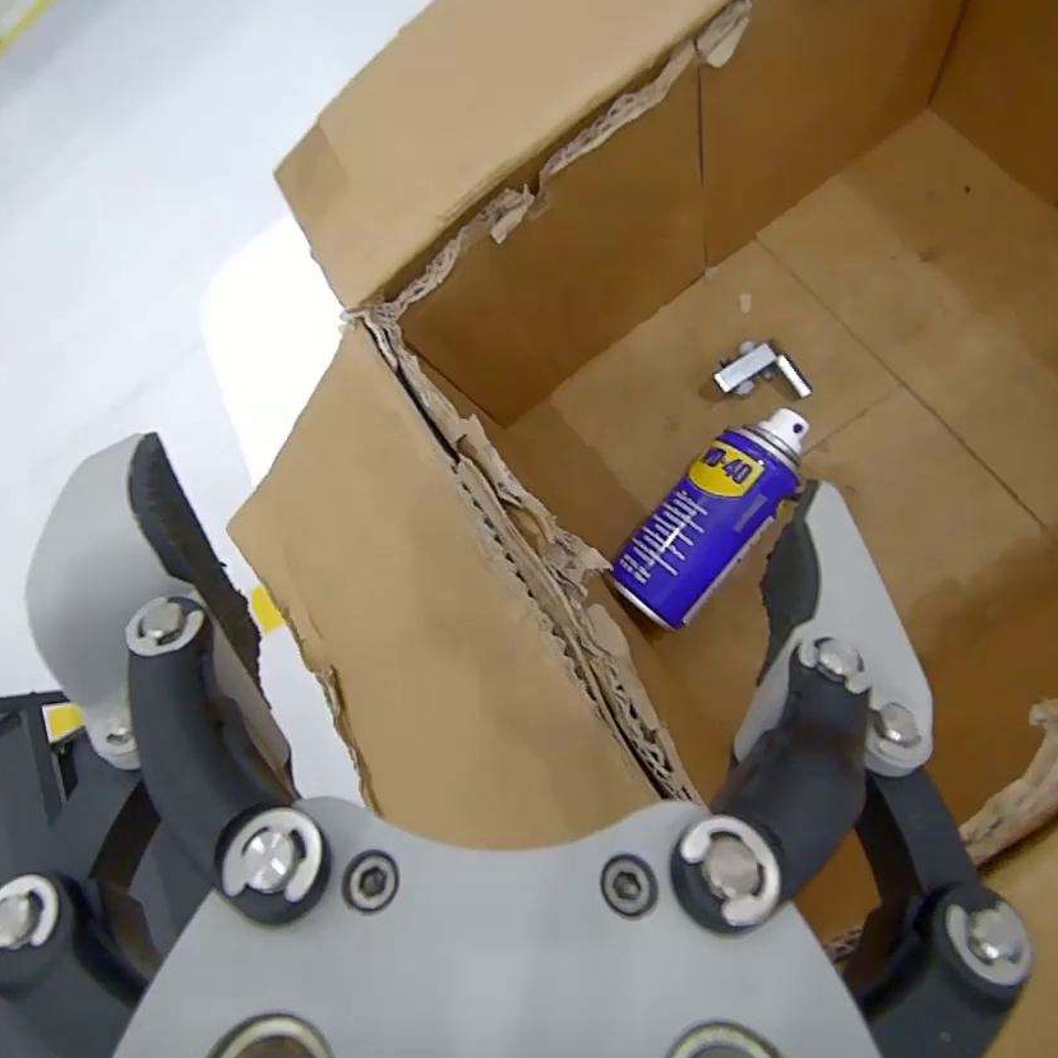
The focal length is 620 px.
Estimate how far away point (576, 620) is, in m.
0.182
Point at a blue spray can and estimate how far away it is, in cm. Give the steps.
Location: (735, 488)
Opposite edges: (637, 607), (797, 414)
Apparent span = √((797 − 637)² + (607 − 414)²) = 251 px
True span ≈ 11.6 cm
Depth = focal length × true span / apparent span = 620 × 11.6 / 251 = 28.7 cm
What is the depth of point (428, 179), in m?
0.227
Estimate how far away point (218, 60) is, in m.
1.566
